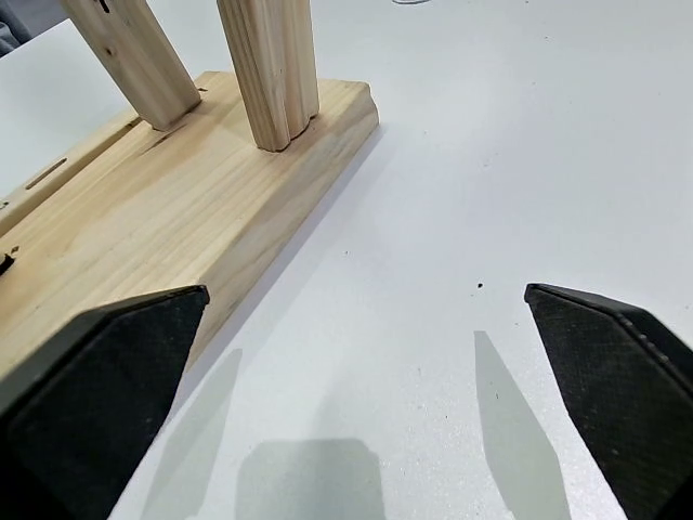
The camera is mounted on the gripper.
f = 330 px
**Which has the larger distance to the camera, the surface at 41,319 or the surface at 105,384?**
the surface at 41,319

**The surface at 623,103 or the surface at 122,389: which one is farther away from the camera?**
the surface at 623,103

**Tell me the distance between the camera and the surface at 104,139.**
8.9 inches

